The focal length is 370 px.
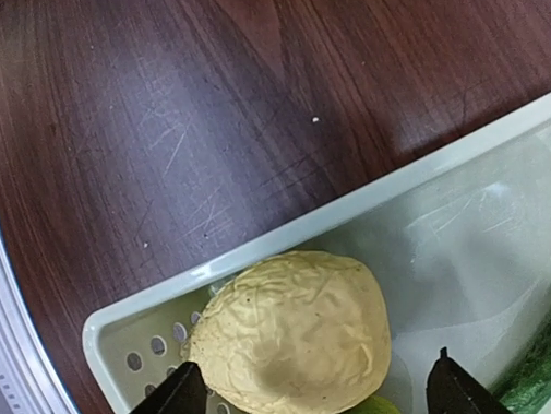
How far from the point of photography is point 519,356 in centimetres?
14.4

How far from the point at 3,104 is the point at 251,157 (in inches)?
9.41

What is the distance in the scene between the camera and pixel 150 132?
200 millimetres

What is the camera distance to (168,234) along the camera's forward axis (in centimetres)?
20.1

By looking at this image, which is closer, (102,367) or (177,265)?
(102,367)

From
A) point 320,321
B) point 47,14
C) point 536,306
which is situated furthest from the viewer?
point 47,14

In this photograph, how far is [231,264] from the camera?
0.10m

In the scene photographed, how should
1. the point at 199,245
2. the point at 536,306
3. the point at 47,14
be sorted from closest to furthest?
the point at 536,306 < the point at 199,245 < the point at 47,14

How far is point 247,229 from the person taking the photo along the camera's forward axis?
18.6 cm

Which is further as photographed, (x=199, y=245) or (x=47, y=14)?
(x=47, y=14)

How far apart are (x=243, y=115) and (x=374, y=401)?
0.15 m

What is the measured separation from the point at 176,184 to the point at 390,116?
11.6 cm

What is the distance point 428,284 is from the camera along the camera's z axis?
0.16m

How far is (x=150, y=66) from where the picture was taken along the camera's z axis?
0.20 meters

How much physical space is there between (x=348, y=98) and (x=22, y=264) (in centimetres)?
27.3

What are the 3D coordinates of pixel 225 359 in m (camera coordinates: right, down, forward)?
(-0.018, 0.052, 0.118)

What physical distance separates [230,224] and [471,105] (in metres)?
0.13

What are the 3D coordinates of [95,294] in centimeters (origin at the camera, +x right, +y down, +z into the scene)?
(-12.1, 5.9, 22.5)

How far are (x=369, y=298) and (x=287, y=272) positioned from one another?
0.096 ft

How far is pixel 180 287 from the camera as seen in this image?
0.11 meters

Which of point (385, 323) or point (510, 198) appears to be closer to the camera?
point (385, 323)

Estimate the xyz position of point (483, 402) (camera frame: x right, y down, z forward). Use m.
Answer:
(0.044, 0.044, 0.064)

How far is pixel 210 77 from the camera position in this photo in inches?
7.34
